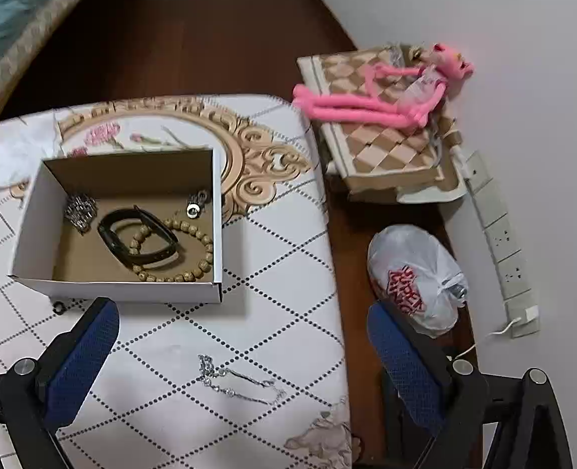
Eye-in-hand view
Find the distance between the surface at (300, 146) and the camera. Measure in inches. The camera is 14.2 in from the surface at (300, 146).
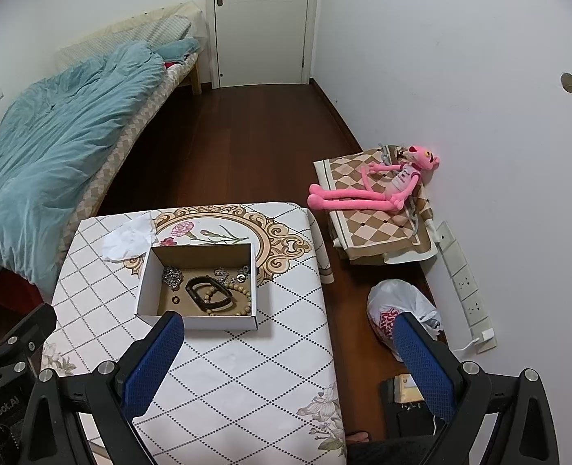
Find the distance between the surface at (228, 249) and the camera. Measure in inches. The camera is 15.6 in from the surface at (228, 249).
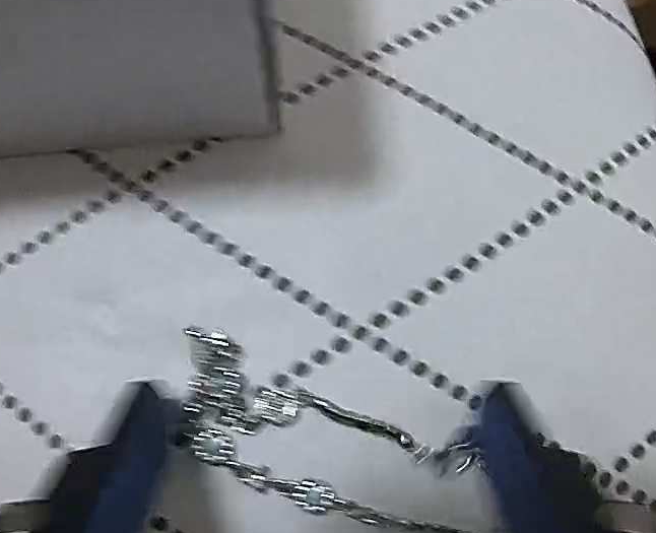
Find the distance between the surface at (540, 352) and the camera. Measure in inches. The camera is 5.1 in from the surface at (540, 352).
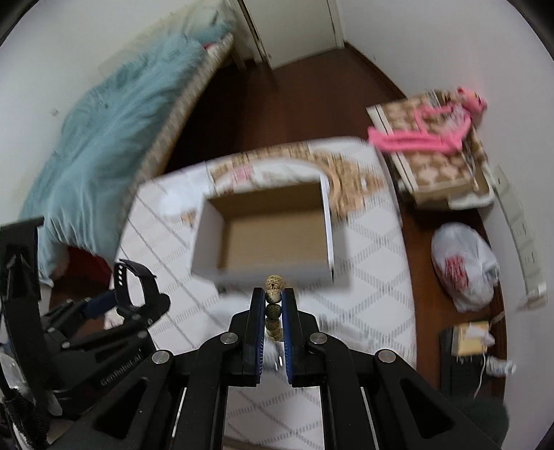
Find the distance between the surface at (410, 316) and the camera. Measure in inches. The camera is 9.2 in from the surface at (410, 316).
